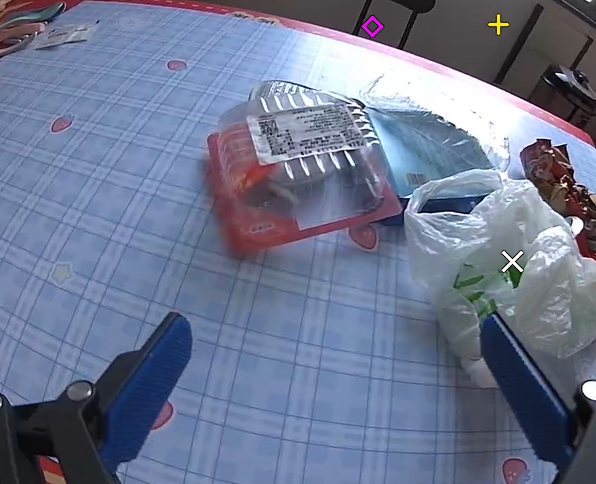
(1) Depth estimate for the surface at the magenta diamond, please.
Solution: 46.4 inches
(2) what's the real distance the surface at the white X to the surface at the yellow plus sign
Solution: 54.6 inches
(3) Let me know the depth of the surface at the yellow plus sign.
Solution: 43.1 inches
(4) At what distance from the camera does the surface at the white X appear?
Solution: 9.7 inches
